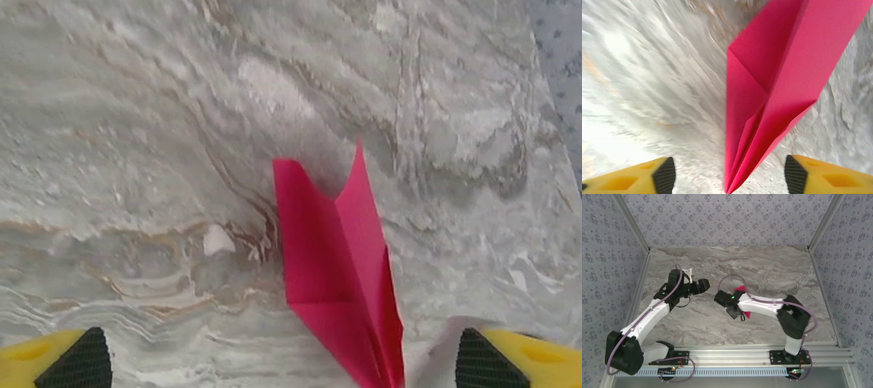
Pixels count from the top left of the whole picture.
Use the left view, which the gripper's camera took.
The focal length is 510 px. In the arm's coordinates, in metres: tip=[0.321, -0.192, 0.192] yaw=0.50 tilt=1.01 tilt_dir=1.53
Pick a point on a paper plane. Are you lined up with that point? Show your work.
Paper plane: pixel (340, 268)
Where the gripper would land if it went straight down: (29, 358)
Gap right in the image ≈ 0.178 m
Gap up in the image ≈ 0.058 m
Image right, in the arm's axes = (cos(yaw), sin(yaw)) = (cos(0.50), sin(0.50)) = (0.878, 0.479)
Image up, in the arm's axes = (-sin(yaw), cos(yaw)) = (-0.479, 0.878)
Move = gap right × image right + gap up × image up = 0.178 × (0.878, 0.479) + 0.058 × (-0.479, 0.878) = (0.129, 0.136) m
Goal = tip + move = (0.321, -0.192) + (0.129, 0.136) = (0.450, -0.056) m
Length of the move = √(0.129² + 0.136²) = 0.187 m
Lined up (within 0.02 m)? 0.187 ≥ 0.02, so no
